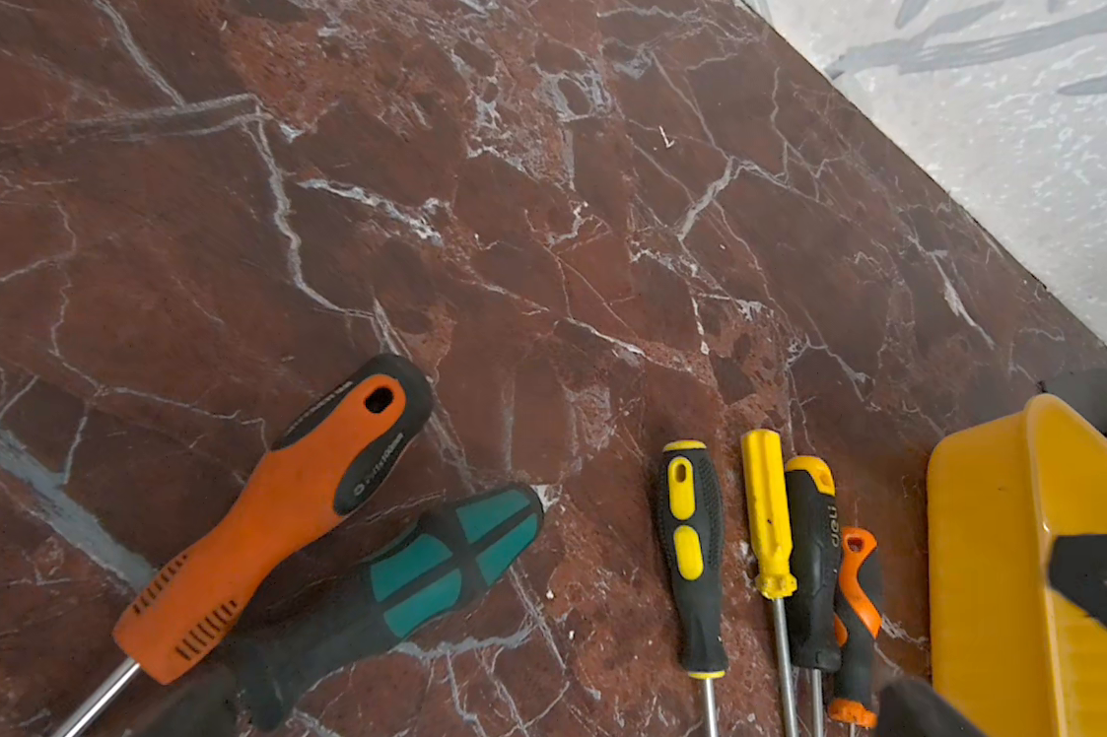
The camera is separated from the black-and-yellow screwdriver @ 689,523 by 25.9 cm.
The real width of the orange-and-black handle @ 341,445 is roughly 2.2 cm.
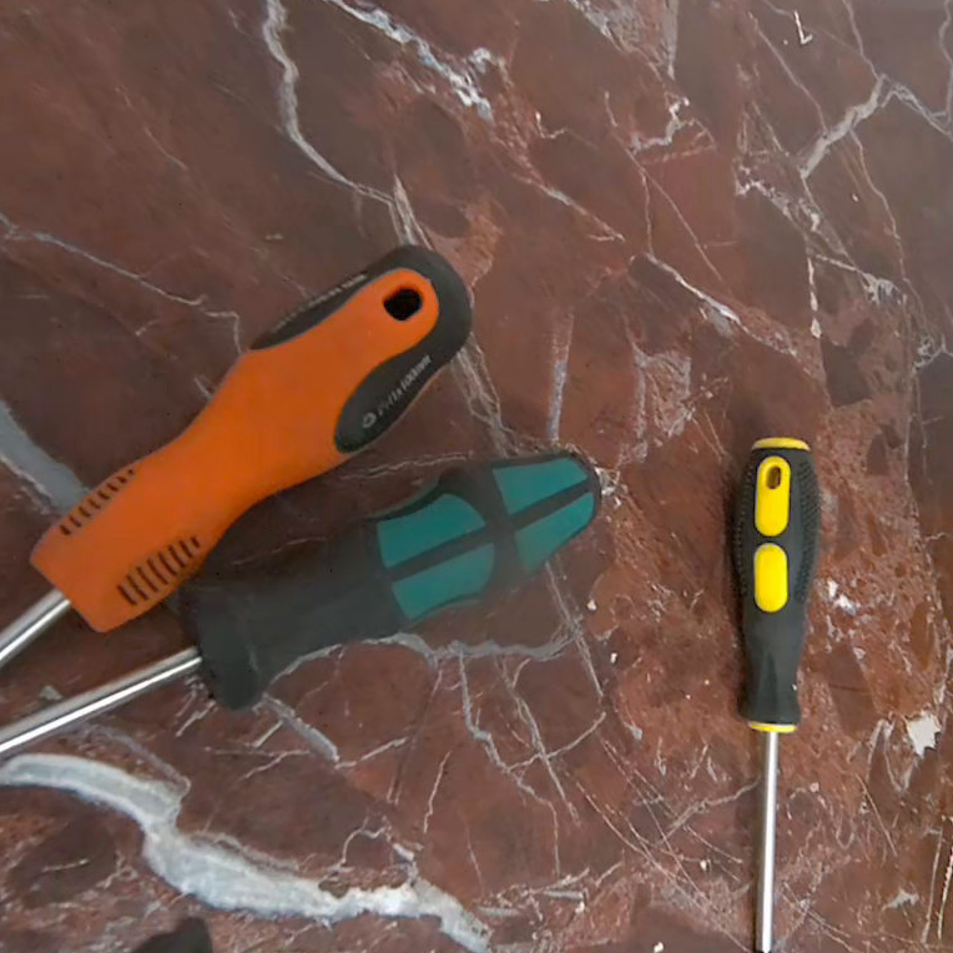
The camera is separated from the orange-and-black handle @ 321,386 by 16.8 cm.
